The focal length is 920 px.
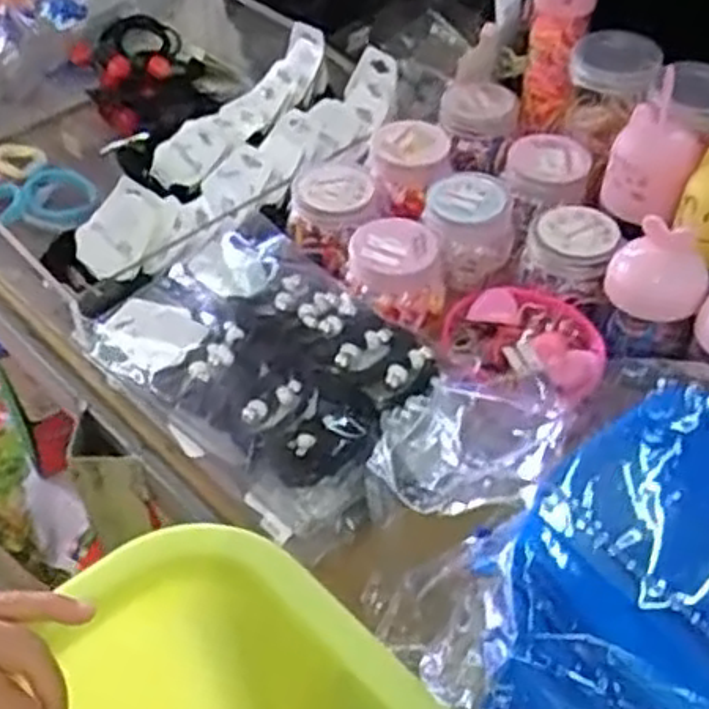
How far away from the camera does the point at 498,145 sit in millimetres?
659

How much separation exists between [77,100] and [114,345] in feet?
0.972

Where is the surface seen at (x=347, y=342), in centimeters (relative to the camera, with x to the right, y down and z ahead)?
(-0.4, -0.6, 49.6)

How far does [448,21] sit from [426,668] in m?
0.571

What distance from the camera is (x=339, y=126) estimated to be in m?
0.672

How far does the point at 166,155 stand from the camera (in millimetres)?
663

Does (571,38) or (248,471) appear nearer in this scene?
(248,471)

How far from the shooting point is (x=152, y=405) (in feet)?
1.673

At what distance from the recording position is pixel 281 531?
0.454 meters

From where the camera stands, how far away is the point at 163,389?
1.660ft

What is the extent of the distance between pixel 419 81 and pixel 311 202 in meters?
0.215

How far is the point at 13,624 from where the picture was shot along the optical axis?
0.396 metres

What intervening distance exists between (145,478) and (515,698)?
240 millimetres

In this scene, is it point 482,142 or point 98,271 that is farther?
point 482,142

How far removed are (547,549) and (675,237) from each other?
0.222 m

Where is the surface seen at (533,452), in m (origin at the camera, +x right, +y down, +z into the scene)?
(0.078, 0.044, 0.406)

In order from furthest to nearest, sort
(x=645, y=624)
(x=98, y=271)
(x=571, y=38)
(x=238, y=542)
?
1. (x=571, y=38)
2. (x=98, y=271)
3. (x=238, y=542)
4. (x=645, y=624)

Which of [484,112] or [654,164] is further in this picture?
[484,112]

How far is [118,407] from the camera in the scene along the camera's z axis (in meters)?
0.540

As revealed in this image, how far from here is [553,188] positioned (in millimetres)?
593

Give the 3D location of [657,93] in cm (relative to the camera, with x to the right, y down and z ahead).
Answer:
(18.2, -15.5, 57.4)

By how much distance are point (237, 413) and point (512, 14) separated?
0.386 metres

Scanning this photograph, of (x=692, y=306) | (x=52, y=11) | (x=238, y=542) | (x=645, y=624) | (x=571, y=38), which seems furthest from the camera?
(x=52, y=11)
